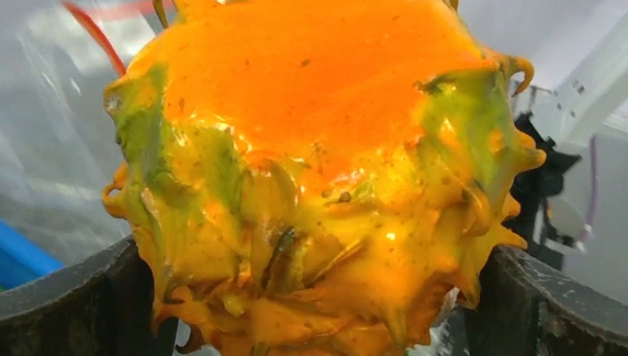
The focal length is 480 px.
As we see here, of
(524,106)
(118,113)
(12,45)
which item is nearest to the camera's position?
(118,113)

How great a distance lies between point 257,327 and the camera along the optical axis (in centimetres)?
8.4

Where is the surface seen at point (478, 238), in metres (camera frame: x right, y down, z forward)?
(0.032, 0.012, 0.090)

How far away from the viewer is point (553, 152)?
1.678ft

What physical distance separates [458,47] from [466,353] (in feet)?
1.650

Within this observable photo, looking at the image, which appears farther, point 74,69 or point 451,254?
point 74,69

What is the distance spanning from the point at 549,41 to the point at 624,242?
13.54 inches

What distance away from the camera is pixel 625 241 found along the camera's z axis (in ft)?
2.032

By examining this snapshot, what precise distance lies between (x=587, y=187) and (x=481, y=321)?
66.6 centimetres

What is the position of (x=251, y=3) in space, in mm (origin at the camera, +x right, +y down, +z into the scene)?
(-12, -34, 92)

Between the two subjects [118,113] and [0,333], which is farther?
[118,113]

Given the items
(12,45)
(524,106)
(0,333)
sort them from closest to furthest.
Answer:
(0,333)
(12,45)
(524,106)

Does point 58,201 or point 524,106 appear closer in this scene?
point 58,201

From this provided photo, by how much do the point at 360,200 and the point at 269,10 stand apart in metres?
0.043

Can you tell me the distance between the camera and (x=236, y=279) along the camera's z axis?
0.266 ft

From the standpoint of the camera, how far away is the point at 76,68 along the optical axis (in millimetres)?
773

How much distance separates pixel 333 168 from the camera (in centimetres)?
7.3

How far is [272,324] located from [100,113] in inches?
27.98

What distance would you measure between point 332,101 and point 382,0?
2.7 centimetres

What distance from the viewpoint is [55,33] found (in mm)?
777

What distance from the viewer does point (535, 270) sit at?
0.316 feet

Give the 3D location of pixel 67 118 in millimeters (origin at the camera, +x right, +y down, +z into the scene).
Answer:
(-355, -87, 705)

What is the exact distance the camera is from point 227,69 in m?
0.083
